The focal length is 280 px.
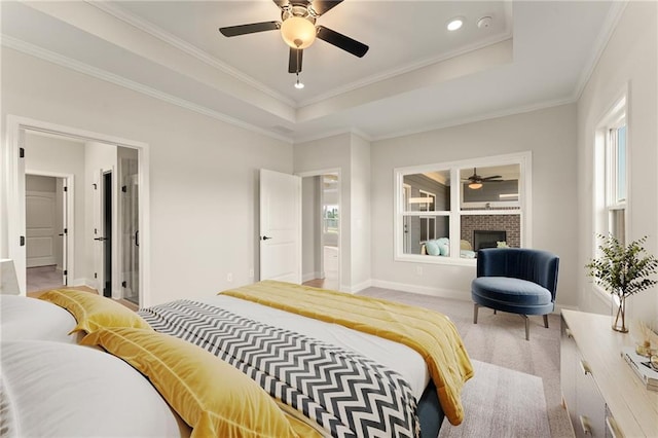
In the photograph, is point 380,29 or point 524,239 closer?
point 380,29

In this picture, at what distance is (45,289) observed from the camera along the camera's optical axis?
4.67m

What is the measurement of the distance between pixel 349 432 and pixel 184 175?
356 cm

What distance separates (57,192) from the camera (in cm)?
684

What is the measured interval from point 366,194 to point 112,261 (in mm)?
4122

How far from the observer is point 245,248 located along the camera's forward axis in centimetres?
434

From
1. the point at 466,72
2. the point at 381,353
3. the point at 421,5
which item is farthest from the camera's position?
the point at 466,72

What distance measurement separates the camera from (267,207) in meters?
4.48

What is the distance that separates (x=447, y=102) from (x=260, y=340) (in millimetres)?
3573

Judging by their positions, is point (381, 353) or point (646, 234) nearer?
point (381, 353)

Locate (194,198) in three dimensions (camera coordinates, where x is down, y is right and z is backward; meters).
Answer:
(-0.26, -1.76, -3.71)

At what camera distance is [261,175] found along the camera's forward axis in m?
4.36

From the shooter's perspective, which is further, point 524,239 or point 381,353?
point 524,239

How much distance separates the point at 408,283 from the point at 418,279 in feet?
0.63

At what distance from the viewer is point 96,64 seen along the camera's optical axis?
2725mm

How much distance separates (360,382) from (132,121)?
3.54 meters

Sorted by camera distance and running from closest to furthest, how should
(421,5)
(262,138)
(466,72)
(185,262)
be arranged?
1. (421,5)
2. (466,72)
3. (185,262)
4. (262,138)

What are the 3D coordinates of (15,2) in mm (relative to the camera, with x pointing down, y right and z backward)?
(-1528, -2211, -1991)

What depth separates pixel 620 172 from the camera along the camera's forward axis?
2.47 m

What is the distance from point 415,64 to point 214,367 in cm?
349

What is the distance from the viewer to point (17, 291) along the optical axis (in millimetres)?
1882

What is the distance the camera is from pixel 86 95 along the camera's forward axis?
2801mm

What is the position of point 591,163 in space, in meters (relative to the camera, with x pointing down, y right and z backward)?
(-0.55, 2.63, -2.83)
